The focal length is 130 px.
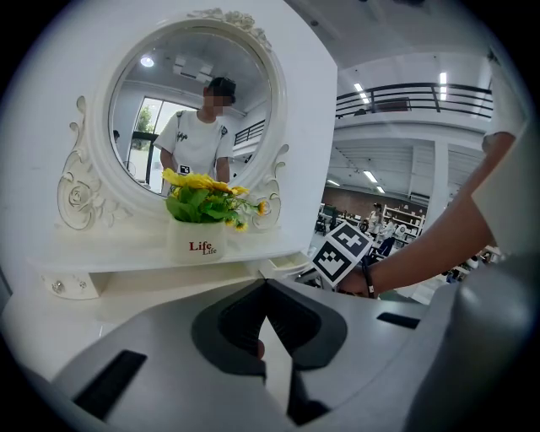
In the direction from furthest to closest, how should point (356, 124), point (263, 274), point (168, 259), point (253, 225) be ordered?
point (356, 124)
point (253, 225)
point (263, 274)
point (168, 259)

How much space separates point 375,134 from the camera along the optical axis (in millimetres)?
1685

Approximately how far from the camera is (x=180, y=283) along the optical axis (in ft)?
0.805

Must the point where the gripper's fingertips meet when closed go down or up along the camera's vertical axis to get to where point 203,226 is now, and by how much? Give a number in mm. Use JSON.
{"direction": "up", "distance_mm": 34}

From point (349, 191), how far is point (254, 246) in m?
5.892

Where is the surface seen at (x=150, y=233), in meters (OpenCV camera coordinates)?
(-0.273, 0.042, 0.232)

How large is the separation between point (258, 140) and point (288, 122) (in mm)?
153

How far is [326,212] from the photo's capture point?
16.913 ft

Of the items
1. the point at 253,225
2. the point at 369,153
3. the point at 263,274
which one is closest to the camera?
the point at 263,274

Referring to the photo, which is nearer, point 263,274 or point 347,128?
point 263,274

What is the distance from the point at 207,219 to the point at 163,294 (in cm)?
20.2

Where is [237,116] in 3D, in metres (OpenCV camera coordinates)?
(-0.093, -0.300, 0.324)

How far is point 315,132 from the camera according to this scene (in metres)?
0.529

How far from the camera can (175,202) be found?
0.189 meters

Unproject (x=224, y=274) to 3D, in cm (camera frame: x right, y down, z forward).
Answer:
(-12.1, 16.4, 32.1)

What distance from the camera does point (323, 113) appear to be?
0.534 m

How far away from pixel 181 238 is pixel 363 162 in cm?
469.7

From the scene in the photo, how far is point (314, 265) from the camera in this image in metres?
0.210

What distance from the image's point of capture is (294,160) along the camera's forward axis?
481 mm

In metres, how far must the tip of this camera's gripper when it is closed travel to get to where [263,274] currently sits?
0.253

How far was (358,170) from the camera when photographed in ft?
12.280

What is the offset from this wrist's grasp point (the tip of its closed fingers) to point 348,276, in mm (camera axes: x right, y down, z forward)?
(129, 51, 73)

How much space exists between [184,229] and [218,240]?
66mm

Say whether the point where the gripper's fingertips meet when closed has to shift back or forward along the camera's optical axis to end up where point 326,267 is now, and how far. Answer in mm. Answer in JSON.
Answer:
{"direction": "forward", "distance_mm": 82}

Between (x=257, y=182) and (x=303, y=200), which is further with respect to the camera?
(x=303, y=200)

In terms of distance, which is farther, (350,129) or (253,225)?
(350,129)

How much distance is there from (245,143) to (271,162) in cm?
10.2
